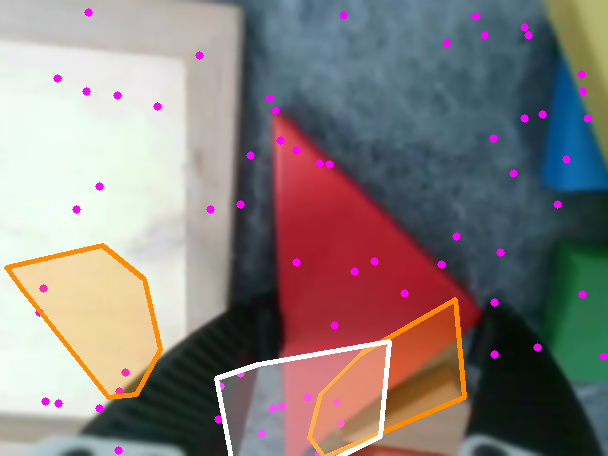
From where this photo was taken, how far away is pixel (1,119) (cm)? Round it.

10

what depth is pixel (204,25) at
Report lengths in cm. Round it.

8

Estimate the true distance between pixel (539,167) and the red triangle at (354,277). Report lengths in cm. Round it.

5

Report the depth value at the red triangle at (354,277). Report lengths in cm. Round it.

11

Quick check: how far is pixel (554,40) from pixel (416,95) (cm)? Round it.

3

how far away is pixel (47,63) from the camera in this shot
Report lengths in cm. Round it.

9

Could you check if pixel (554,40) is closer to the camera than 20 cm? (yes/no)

yes

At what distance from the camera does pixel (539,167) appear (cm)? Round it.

10

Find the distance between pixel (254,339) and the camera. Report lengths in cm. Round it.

11

